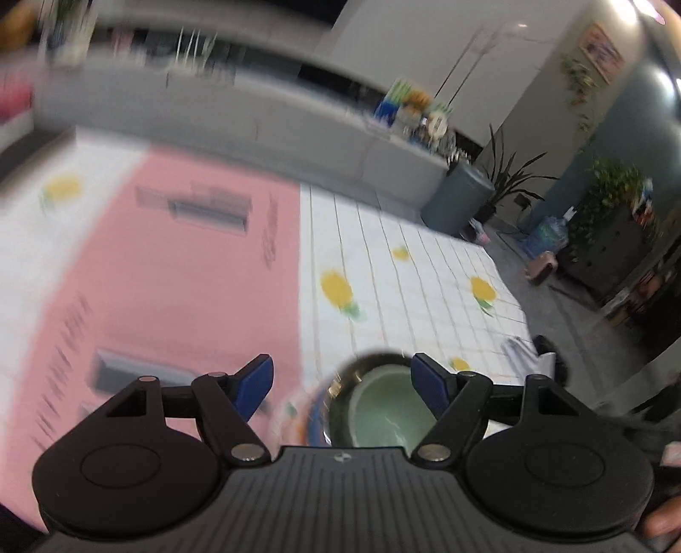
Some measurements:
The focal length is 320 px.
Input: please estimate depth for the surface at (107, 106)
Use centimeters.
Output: The camera is 108.3 centimeters from the surface at (107, 106).
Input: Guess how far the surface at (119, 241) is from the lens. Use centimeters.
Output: The surface at (119, 241) sits about 32.4 centimeters away.
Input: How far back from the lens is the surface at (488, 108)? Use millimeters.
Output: Its depth is about 1574 millimeters.
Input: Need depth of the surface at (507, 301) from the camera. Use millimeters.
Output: Maybe 666 millimeters.
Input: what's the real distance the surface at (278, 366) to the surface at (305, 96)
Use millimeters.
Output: The distance is about 1528 millimeters.
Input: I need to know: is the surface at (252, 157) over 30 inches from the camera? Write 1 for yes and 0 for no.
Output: 1
